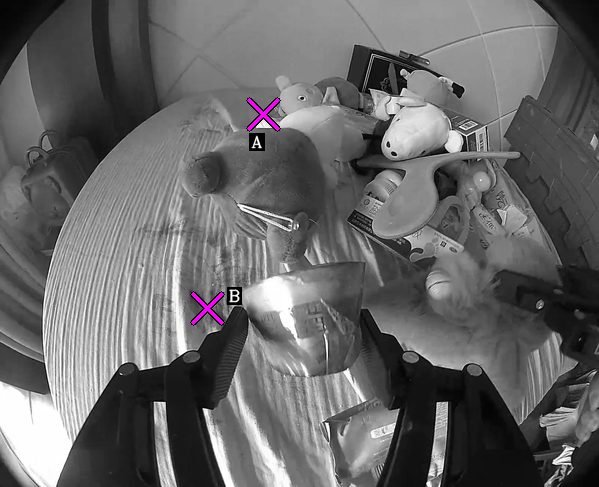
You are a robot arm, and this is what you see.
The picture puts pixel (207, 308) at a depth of 19.7cm.
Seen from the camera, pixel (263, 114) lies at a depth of 42.4cm.
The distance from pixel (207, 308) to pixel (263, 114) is 41.2cm.
